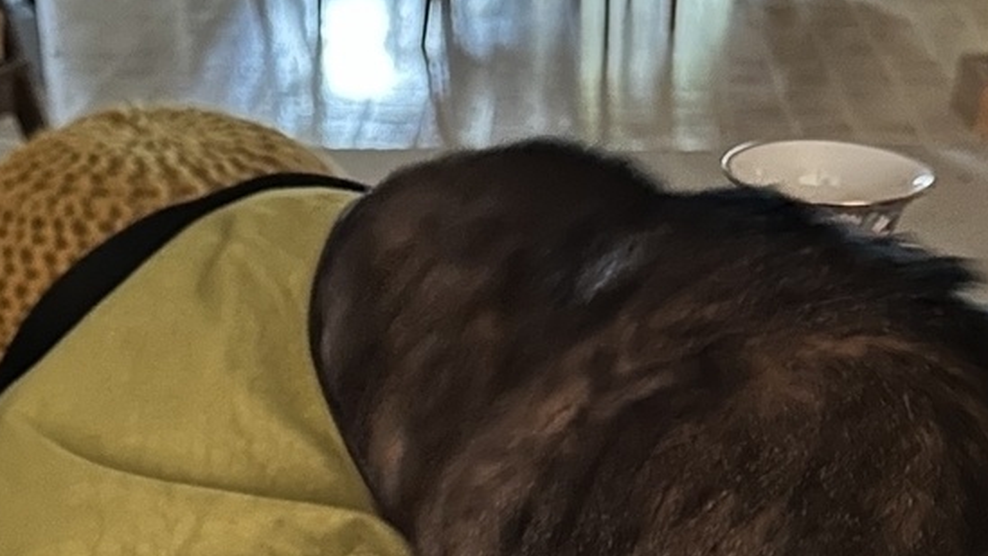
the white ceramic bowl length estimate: 0.5 ft
